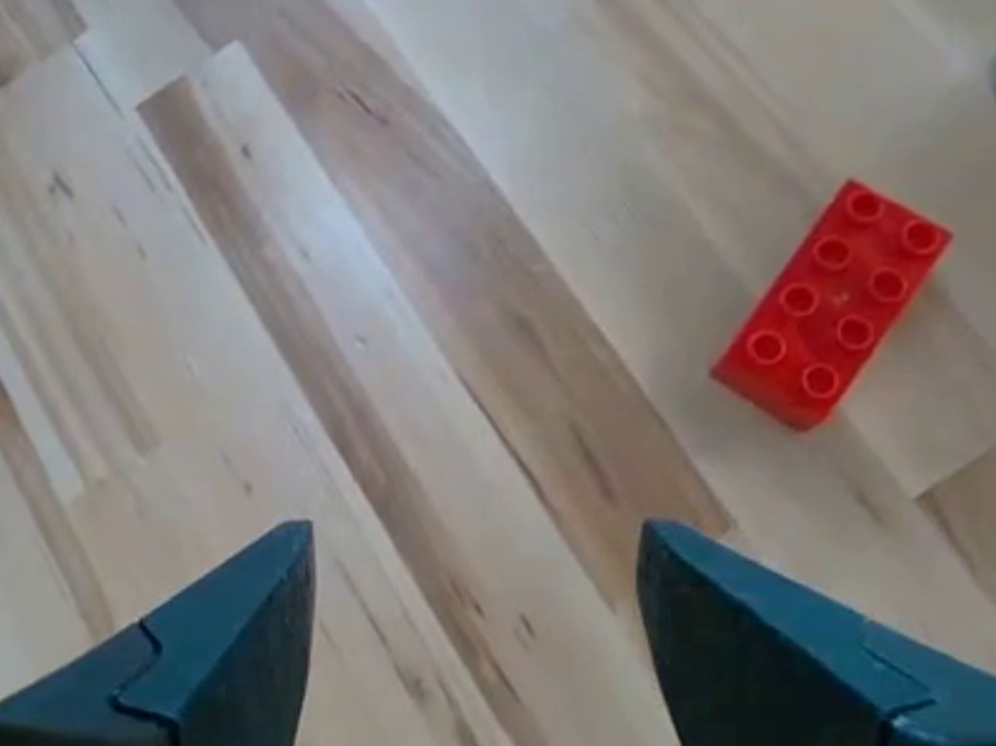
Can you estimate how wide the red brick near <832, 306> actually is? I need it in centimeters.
3.2 cm
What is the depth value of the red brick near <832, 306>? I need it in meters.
0.221 m
